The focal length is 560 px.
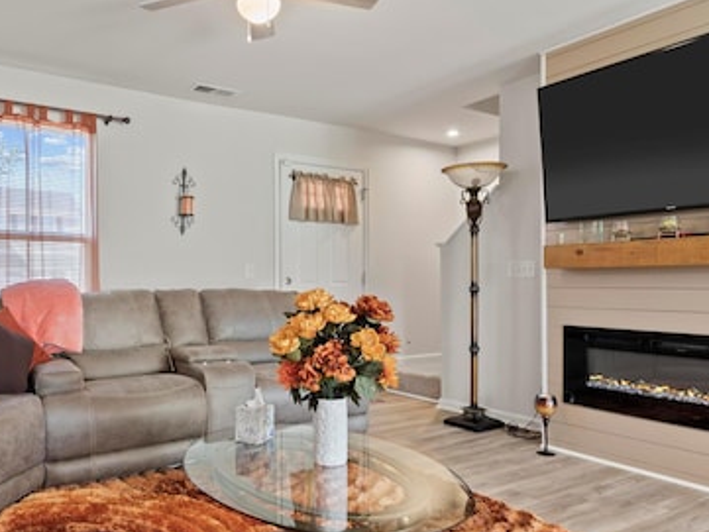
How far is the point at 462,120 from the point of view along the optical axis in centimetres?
576

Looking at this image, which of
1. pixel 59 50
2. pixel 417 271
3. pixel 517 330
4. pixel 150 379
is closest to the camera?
pixel 150 379

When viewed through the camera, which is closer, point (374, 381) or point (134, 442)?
point (374, 381)

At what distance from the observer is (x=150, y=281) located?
15.0 ft

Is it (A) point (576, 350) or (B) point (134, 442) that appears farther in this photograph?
(A) point (576, 350)

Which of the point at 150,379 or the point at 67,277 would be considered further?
the point at 67,277

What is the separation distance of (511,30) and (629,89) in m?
0.77

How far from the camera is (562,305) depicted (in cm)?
392

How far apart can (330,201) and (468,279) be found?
1.70m

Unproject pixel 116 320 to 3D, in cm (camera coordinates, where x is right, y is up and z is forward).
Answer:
(-153, -35, 342)

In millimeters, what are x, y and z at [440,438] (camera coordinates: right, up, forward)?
(564, -1182, 3881)

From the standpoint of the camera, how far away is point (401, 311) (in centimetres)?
638

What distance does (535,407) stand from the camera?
3853 mm

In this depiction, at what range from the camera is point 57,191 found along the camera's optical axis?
4.08 m

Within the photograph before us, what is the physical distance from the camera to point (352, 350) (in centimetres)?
183

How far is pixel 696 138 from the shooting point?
3.21m

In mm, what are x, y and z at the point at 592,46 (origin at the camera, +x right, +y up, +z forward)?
(1446, 1360, 3787)

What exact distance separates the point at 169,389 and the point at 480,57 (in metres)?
3.03

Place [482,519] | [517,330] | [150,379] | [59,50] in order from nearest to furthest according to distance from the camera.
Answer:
1. [482,519]
2. [150,379]
3. [59,50]
4. [517,330]

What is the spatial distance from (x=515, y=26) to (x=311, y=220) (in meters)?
2.65

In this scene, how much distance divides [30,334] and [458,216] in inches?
201

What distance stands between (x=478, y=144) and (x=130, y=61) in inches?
164

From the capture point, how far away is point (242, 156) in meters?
5.20
